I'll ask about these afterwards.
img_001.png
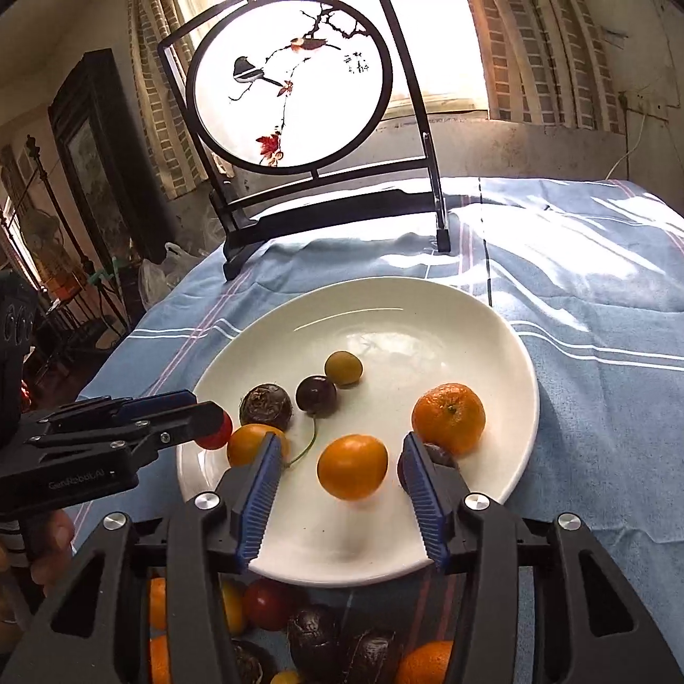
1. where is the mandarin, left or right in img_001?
right
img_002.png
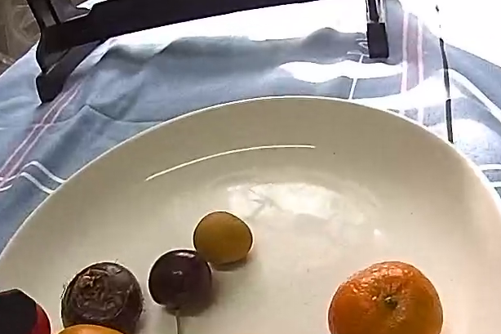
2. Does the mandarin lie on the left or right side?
right
